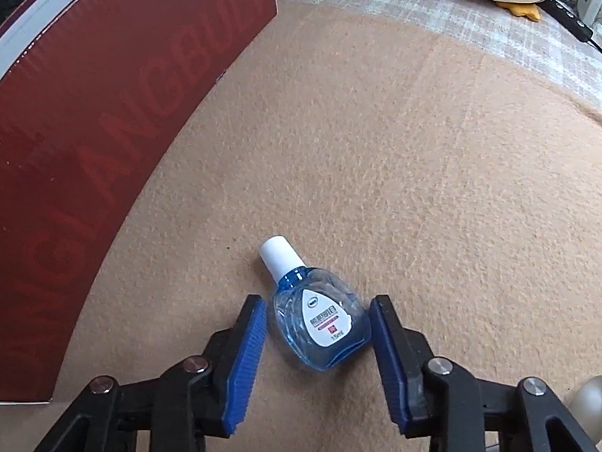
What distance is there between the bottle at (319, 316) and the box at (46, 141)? 0.130 m
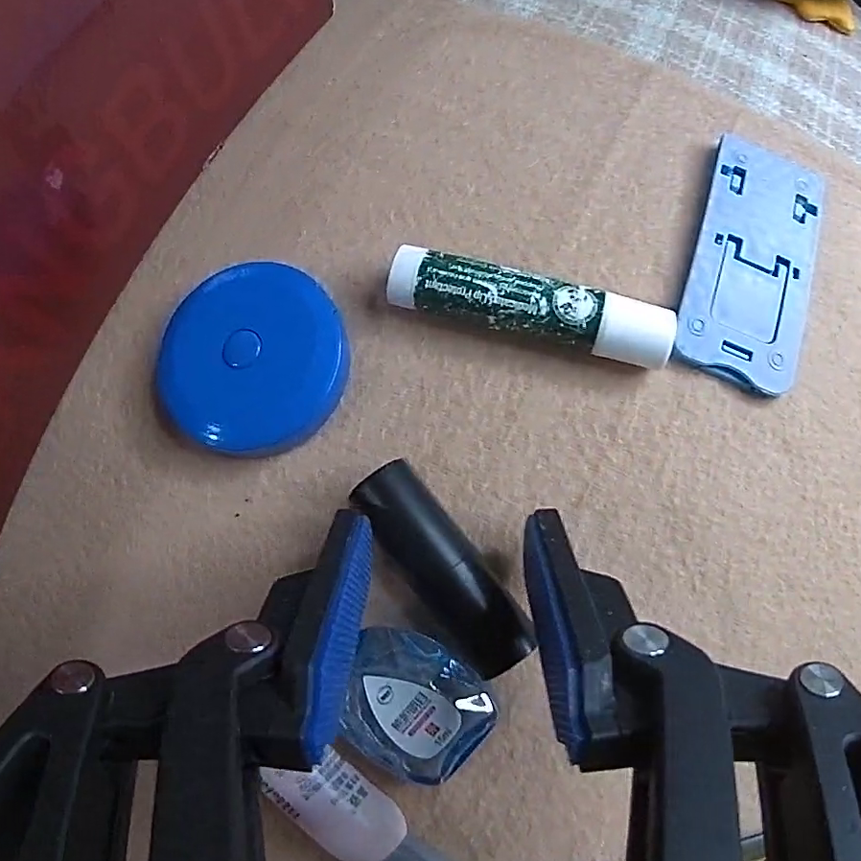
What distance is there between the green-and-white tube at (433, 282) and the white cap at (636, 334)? 0.049 m
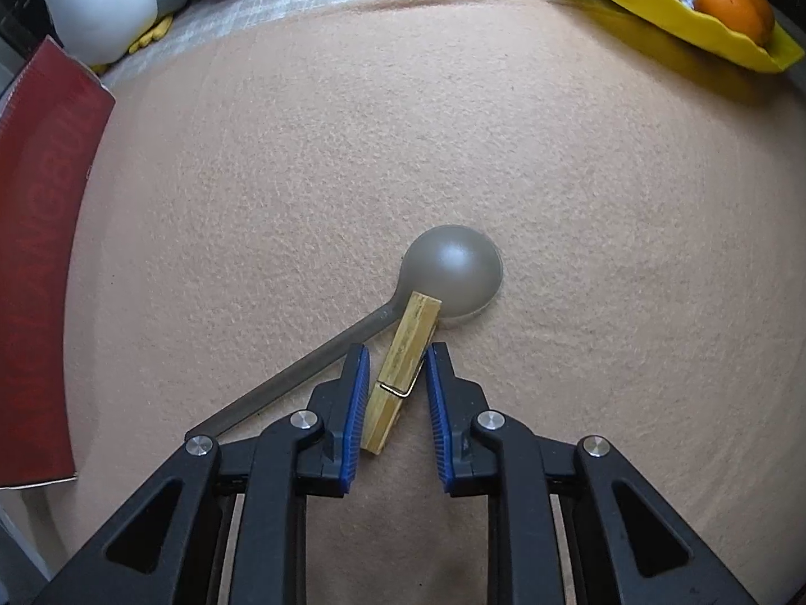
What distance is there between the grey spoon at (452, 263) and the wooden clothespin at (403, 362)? 0.041 m
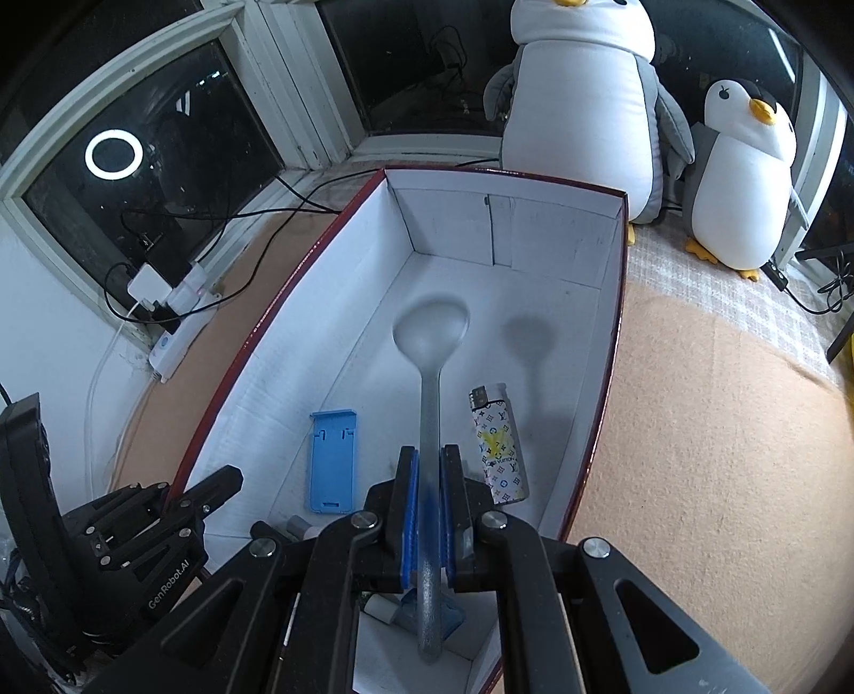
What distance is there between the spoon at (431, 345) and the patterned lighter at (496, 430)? 0.096 m
